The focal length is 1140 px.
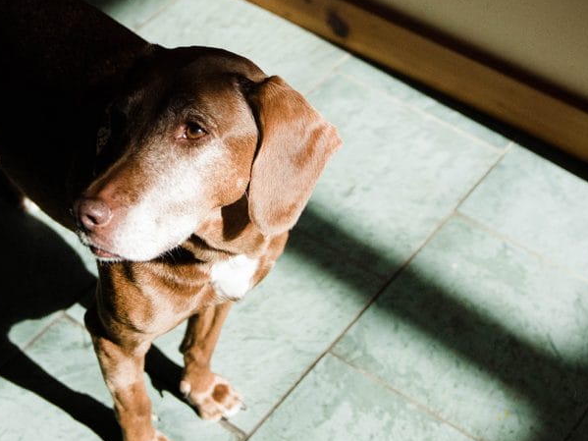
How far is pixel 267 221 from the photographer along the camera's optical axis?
159cm

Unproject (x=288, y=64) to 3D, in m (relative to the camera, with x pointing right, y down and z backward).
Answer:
(-0.01, -0.40, -2.87)

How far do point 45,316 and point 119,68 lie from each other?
0.73m

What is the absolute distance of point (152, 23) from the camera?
2.92 m

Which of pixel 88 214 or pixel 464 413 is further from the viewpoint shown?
pixel 464 413

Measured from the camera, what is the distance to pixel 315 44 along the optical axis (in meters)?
2.93

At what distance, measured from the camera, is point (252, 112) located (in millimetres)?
1546

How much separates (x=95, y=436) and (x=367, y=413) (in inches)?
20.6

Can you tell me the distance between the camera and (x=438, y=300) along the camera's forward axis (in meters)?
2.42

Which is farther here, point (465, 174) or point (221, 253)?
point (465, 174)

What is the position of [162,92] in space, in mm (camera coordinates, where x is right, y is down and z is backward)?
(-178, -173, -1526)

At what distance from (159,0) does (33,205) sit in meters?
0.76

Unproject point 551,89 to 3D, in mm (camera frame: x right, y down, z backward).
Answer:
(586, -300, -2640)

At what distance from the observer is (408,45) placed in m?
2.78

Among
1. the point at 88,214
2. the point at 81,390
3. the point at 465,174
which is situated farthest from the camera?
the point at 465,174

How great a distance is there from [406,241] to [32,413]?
880 millimetres

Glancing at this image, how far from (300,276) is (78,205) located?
1021mm

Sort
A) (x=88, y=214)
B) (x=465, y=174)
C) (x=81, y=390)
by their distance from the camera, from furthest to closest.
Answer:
(x=465, y=174) > (x=81, y=390) > (x=88, y=214)

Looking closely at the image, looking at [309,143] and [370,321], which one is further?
[370,321]

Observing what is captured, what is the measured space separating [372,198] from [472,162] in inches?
10.7

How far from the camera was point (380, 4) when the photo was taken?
9.21ft

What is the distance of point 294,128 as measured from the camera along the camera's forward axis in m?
1.55

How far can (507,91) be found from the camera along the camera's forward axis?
2.69 meters
